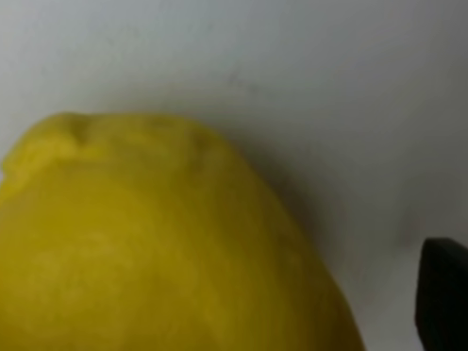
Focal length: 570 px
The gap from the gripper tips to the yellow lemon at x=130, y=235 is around 46 millimeters.
